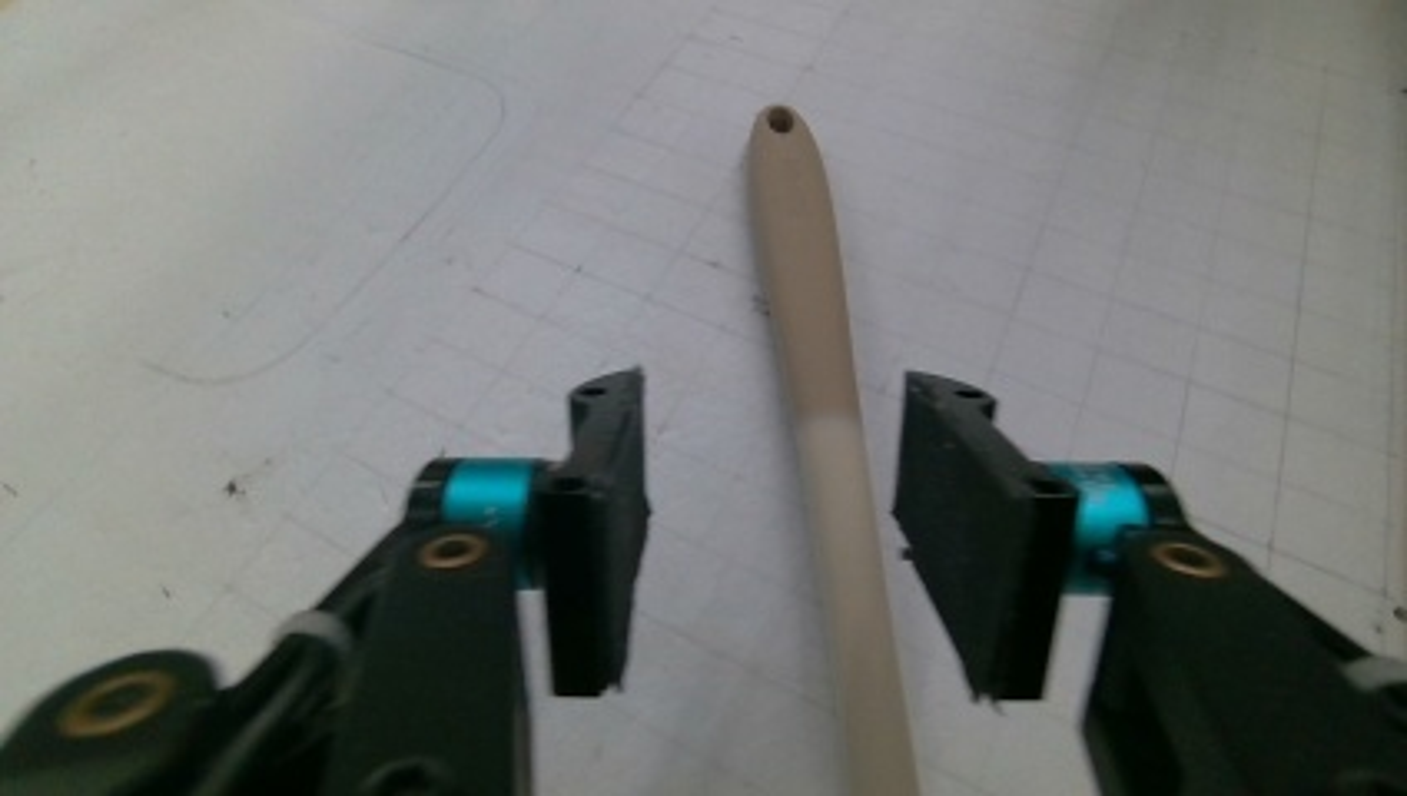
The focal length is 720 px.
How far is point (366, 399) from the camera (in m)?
0.193
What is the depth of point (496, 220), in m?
0.226
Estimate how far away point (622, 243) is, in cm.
21.9
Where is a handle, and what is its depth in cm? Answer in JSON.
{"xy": [814, 376], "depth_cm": 18.3}
